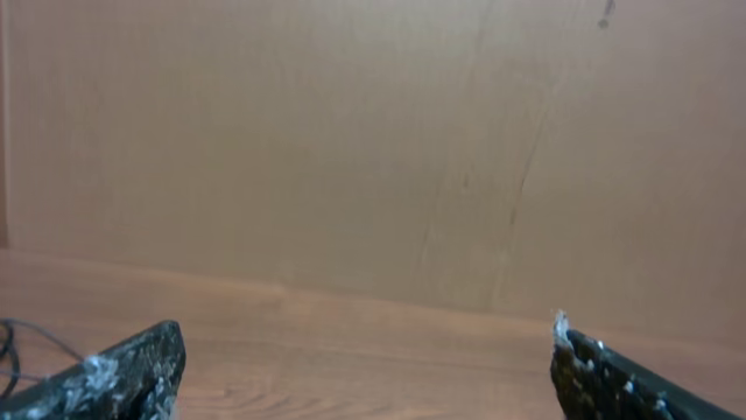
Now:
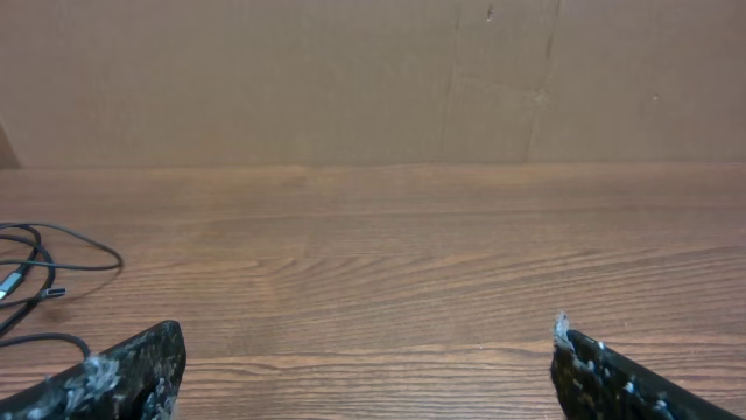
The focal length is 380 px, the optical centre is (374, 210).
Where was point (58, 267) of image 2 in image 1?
[22, 376]
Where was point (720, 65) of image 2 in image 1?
[651, 254]
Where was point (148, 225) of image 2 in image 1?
[124, 333]
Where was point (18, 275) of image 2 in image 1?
out of view
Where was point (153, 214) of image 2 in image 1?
[130, 320]
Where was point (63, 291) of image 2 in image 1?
hidden
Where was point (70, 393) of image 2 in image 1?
on the gripper
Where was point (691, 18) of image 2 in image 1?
[626, 214]
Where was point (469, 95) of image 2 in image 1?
[442, 247]
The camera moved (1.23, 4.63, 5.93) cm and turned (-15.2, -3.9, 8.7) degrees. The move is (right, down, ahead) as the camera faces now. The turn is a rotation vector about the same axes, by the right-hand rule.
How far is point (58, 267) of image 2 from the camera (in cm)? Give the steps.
Same point in image 1: (22, 376)
Lens distortion: small
Corrected for the turn = (22, 376) rotated by (15.2, 3.9, -8.7) degrees = (112, 302)
Parallax in x = 112 - 58 = 54 px
Pixels from centre = 112 - 374 = -262 px
Depth = (focal length * move right - pixels from centre * move ahead) / parallax = (380 * 1.23 - (-262) * 5.93) / 54 = (467.4 - (-1553.66)) / 54 = 2021.06 / 54 = 37.4 cm
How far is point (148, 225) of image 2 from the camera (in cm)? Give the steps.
Same point in image 1: (124, 333)
Lens distortion: small
Corrected for the turn = (124, 333) rotated by (15.2, 3.9, -8.7) degrees = (184, 257)
Parallax in x = 184 - 148 = 36 px
Pixels from centre = 184 - 374 = -190 px
Depth = (focal length * move right - pixels from centre * move ahead) / parallax = (380 * 1.23 - (-190) * 5.93) / 36 = (467.4 - (-1126.7)) / 36 = 1594.1 / 36 = 44.3 cm
